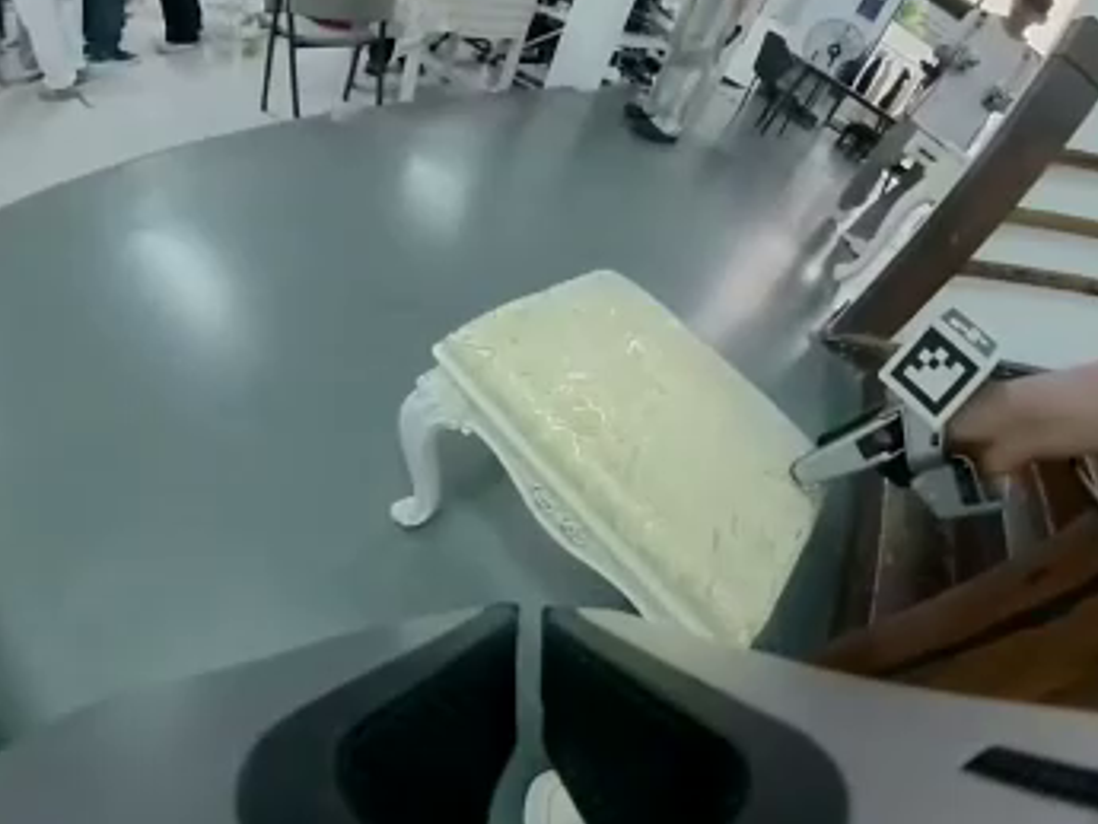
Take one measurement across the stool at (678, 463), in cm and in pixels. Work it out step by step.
Actual span: about 38.0 cm
Opposite edges: (429, 369), (816, 515)
Apparent span = sqrt((816 - 429)^2 + (515 - 369)^2) = 414 px
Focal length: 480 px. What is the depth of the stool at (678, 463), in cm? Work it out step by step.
Distance from the camera = focal length * actual span / apparent span = 480 * 38.0 / 414 = 44.1 cm
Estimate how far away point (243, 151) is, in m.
1.193
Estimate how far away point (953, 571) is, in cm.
80.0
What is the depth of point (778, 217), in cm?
219.1
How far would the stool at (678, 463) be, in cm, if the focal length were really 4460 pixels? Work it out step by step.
Distance from the camera = focal length * actual span / apparent span = 4460 * 38.0 / 414 = 409.4 cm
